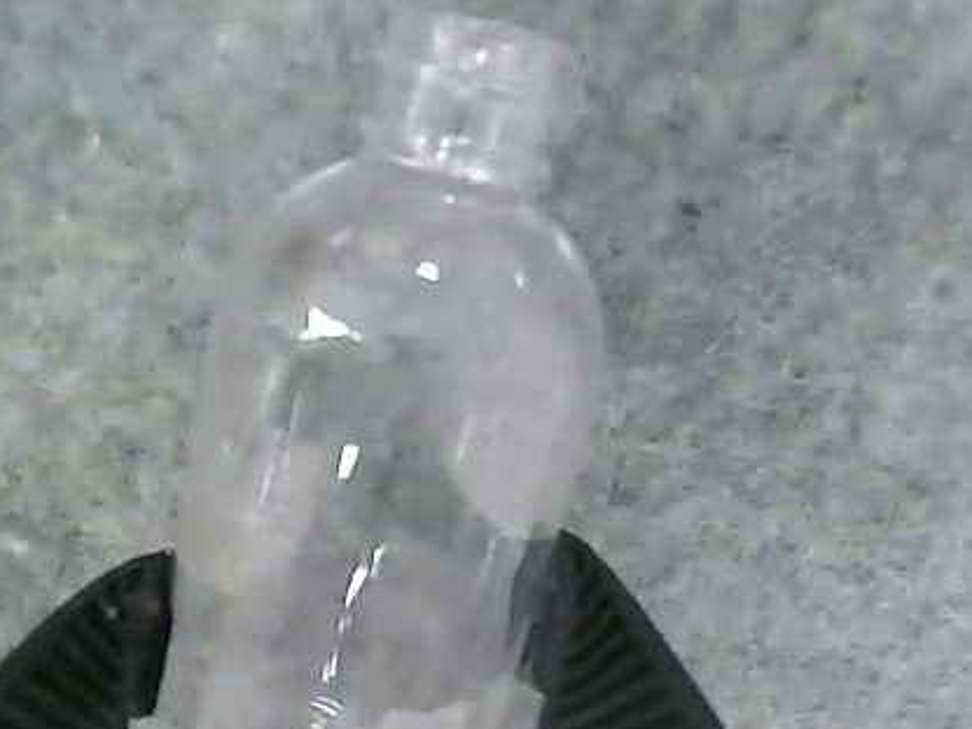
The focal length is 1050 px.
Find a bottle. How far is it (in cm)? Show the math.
Position in the image: (389, 442)
Endpoints: (189, 468), (550, 534)
Size in pixels = √((550 - 189)² + (534 - 468)²) = 367 px
Actual size ≈ 4.8 cm
Depth = focal length × actual size / size in pixels = 1050 × 4.8 / 367 = 13.7 cm
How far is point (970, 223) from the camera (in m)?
0.14
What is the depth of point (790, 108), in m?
0.14
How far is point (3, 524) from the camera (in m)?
0.14
